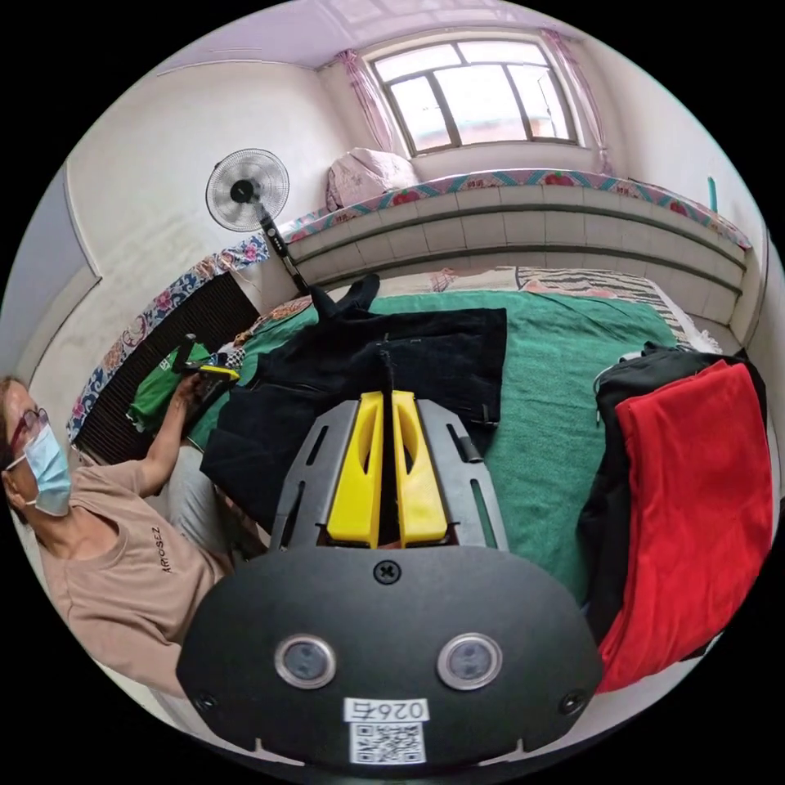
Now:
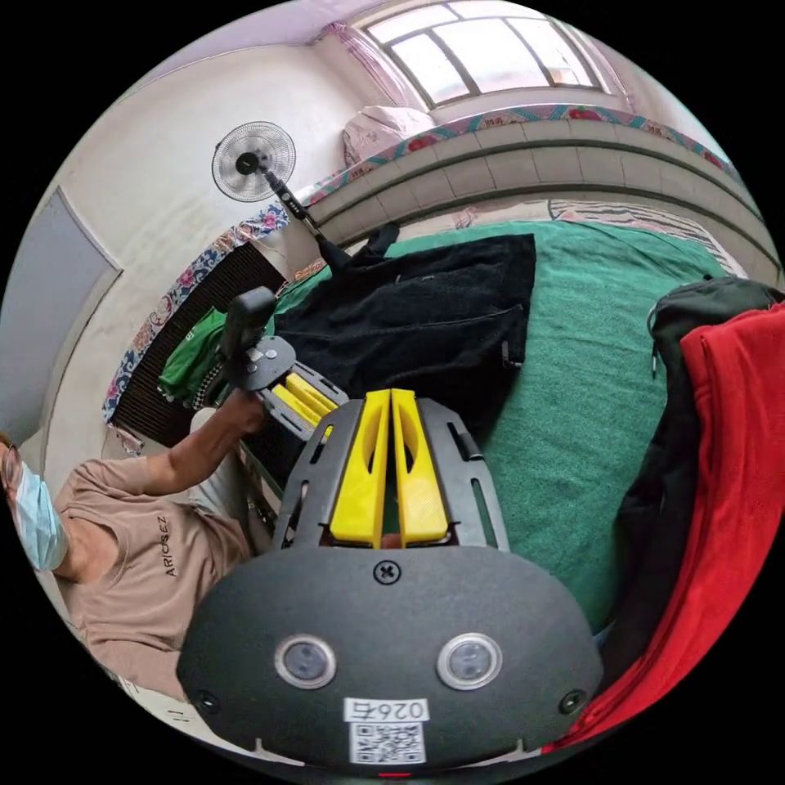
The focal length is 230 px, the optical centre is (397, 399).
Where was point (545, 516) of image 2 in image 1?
[525, 532]
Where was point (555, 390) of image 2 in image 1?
[524, 441]
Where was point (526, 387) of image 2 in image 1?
[502, 439]
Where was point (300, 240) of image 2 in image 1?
[276, 277]
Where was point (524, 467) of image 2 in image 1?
[506, 499]
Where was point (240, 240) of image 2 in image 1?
[220, 269]
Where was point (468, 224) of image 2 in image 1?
[444, 287]
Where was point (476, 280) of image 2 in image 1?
[458, 348]
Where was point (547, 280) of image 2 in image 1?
[515, 350]
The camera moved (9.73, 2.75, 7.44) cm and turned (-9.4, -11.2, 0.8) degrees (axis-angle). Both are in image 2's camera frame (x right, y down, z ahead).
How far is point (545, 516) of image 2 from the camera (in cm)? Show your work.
Match in image 1: (525, 532)
Lens distortion: too large to triangulate
Depth by eye ≈ 22.0 cm
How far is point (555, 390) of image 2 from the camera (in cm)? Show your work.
Match in image 1: (524, 441)
Lens distortion: too large to triangulate
Depth by eye ≈ 28.7 cm
